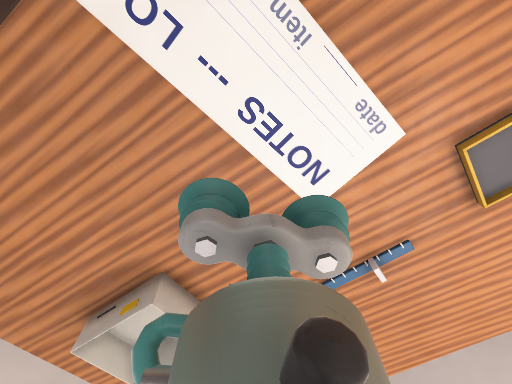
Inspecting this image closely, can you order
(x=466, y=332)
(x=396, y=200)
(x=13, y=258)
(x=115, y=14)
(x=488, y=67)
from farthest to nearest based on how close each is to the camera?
1. (x=466, y=332)
2. (x=13, y=258)
3. (x=396, y=200)
4. (x=488, y=67)
5. (x=115, y=14)

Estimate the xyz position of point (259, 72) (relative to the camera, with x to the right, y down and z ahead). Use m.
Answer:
(0.005, -0.157, 0.372)

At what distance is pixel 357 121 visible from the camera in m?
0.408

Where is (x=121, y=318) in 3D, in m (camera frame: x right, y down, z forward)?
(-0.239, 0.225, 0.502)

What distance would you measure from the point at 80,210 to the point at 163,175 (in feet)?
0.522

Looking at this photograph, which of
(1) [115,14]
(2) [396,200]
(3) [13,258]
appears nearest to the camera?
(1) [115,14]

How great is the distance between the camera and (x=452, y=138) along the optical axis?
1.403 ft

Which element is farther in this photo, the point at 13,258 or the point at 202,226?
the point at 13,258

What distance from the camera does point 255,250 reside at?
0.343ft

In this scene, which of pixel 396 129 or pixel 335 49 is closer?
pixel 335 49

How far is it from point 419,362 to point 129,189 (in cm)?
80.9

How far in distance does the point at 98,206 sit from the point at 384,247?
0.511 m

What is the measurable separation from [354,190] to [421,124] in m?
0.136

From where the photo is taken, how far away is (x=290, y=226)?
0.362 feet

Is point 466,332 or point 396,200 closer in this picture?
point 396,200

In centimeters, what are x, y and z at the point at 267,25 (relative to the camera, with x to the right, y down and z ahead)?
(1.4, -20.4, 34.6)

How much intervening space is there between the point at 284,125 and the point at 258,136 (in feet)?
0.134

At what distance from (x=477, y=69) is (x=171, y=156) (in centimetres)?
44.3

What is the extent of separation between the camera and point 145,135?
41.0cm

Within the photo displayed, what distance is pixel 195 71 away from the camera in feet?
1.209

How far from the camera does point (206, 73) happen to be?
37.0 cm

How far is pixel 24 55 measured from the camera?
355mm

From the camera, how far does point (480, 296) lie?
1.990 ft
